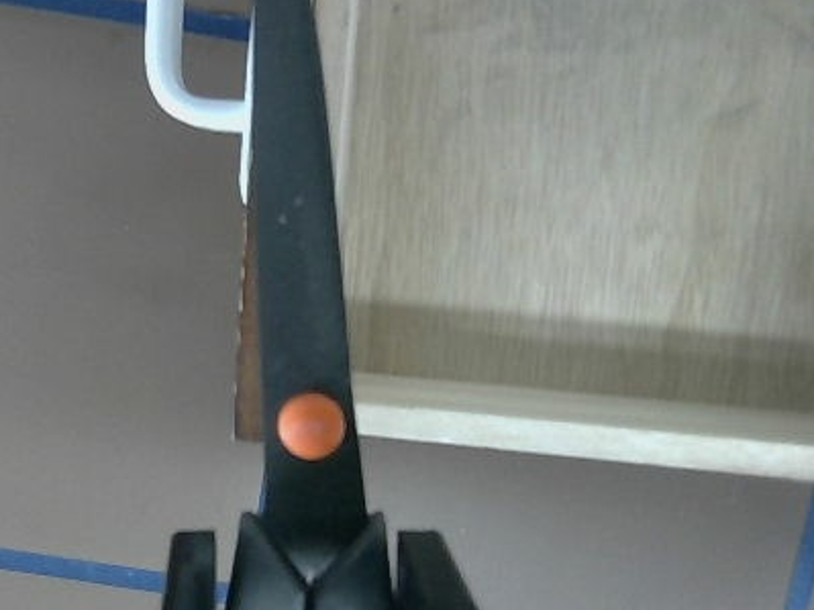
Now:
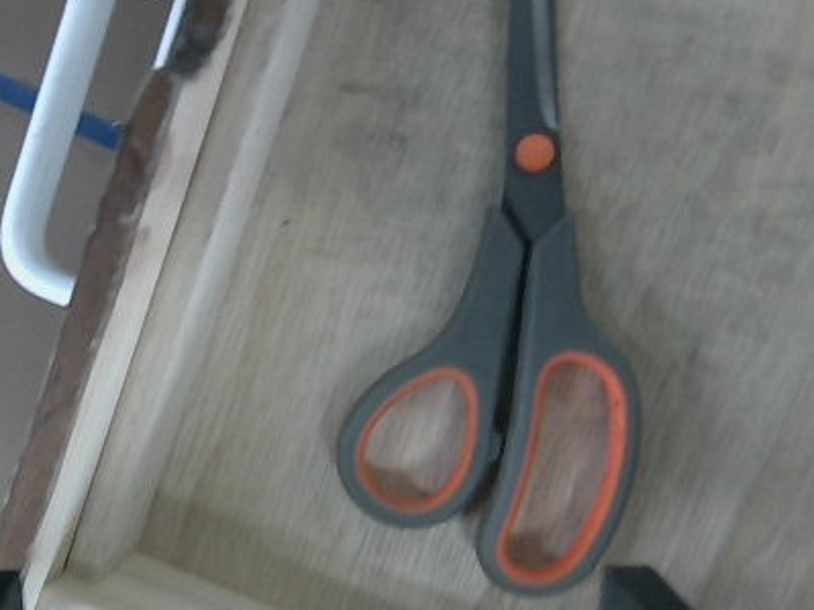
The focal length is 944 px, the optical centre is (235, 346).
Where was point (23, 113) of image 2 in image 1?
[81, 16]
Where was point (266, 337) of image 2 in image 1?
[413, 128]
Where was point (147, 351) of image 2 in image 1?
hidden
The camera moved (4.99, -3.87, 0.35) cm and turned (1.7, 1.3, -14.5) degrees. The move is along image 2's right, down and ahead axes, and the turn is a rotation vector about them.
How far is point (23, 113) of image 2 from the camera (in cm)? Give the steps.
Match in image 1: (81, 16)
Lens distortion: small
Corrected for the turn = (81, 16) rotated by (-1.7, -1.3, 14.5) degrees = (144, 16)
Shift in x = 144 − 23 = 121 px
Pixels from centre = 144 − 235 = -91 px
Depth = (focal length × move right − pixels from centre × move ahead) ÷ shift = (944 × 4.99 − (-91) × 0.35) ÷ 121 = (4710.56 − (-31.85)) ÷ 121 = 4742.41 ÷ 121 = 39.2 cm
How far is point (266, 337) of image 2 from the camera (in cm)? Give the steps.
Match in image 1: (413, 128)
Lens distortion: small
Corrected for the turn = (413, 128) rotated by (-1.7, -1.3, 14.5) degrees = (435, 206)
Shift in x = 435 − 266 = 169 px
Pixels from centre = 435 − 235 = 200 px
Depth = (focal length × move right − pixels from centre × move ahead) ÷ shift = (944 × 4.99 − 200 × 0.35) ÷ 169 = (4710.56 − 70) ÷ 169 = 4640.56 ÷ 169 = 27.5 cm
